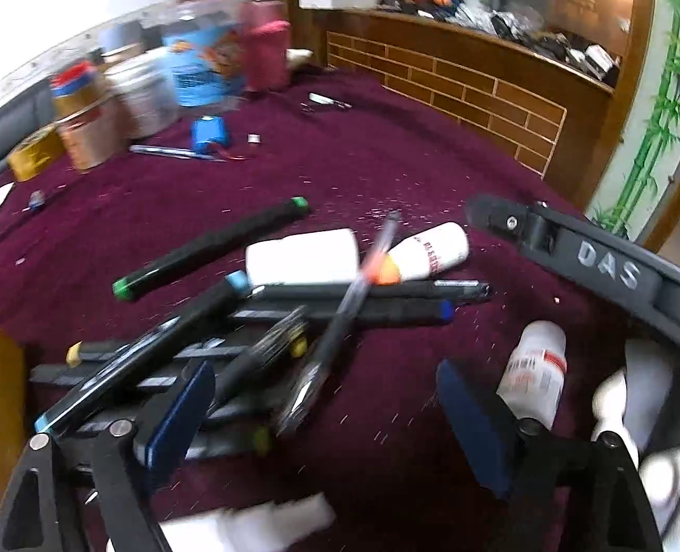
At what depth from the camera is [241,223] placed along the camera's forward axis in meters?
0.213

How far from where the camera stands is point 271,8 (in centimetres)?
31.3

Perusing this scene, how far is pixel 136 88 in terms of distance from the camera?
0.941 ft

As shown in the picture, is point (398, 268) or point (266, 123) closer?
point (398, 268)

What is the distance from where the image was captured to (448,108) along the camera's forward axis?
83.4 centimetres

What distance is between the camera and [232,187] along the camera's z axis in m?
0.261

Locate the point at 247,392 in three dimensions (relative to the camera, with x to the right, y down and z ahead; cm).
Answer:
(-4.2, 5.4, 13.8)

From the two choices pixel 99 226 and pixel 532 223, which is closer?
pixel 532 223

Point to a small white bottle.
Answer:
(535, 375)

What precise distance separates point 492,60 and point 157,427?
946 mm

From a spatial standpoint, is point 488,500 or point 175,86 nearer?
point 488,500

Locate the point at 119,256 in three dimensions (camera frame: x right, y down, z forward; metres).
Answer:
(-0.171, -0.015, 0.209)

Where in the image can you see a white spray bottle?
[236,540]

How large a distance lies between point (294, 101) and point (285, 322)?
0.336 m

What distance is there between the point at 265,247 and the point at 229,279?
0.092 ft

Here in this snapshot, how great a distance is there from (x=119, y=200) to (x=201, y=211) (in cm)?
10.5

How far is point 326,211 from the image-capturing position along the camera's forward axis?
0.242 metres

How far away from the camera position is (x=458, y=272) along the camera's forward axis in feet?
0.675

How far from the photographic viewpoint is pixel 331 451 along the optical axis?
134 mm
